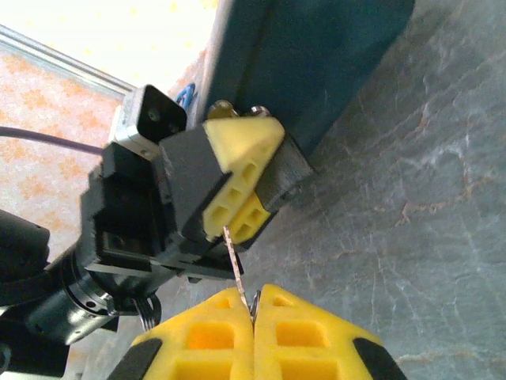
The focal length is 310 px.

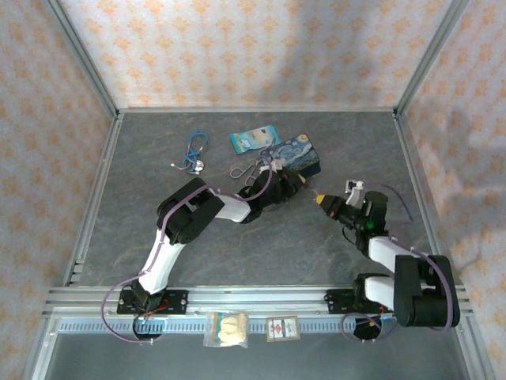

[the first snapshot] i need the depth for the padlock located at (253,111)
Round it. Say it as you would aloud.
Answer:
Seventeen centimetres
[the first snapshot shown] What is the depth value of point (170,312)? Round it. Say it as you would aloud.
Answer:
Thirty-seven centimetres
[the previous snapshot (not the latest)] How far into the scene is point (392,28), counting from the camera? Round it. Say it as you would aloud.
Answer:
Thirteen centimetres
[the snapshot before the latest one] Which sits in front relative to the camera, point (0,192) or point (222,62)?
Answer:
Point (222,62)
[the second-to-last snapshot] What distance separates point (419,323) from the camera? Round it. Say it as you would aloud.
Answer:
Fourteen centimetres
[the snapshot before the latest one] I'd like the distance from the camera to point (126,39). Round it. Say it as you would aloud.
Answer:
Seventy centimetres
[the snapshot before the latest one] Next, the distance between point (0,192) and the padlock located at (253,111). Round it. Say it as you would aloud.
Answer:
Seventy-eight centimetres
